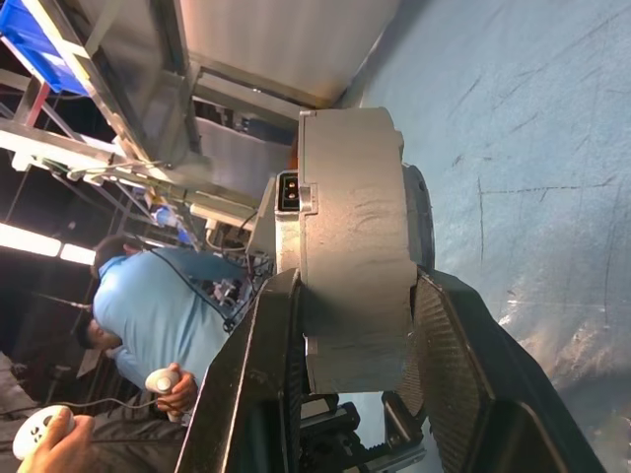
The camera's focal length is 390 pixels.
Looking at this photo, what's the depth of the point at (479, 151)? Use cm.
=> Approximately 31 cm
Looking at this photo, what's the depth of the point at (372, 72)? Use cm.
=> Approximately 77 cm
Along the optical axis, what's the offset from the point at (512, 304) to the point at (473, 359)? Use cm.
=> Approximately -16 cm
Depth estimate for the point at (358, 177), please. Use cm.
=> Approximately 10 cm
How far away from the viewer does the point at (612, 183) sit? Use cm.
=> Approximately 18 cm
